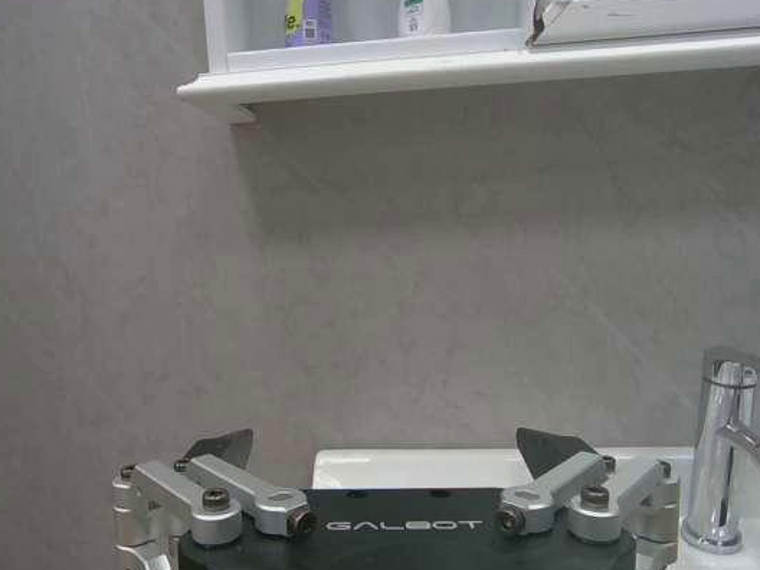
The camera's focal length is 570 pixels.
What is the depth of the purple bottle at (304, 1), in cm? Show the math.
True size ~ 4.0 cm
Endpoints: (286, 2), (330, 0)
Size in pixels = sqrt((330 - 286)**2 + (2 - 0)**2) = 44 px
Distance = focal length * true size / size in pixels = 570 * 4.0 / 44 = 51.8 cm
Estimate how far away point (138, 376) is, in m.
0.657
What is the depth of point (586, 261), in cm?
57.4
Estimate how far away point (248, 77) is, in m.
0.470
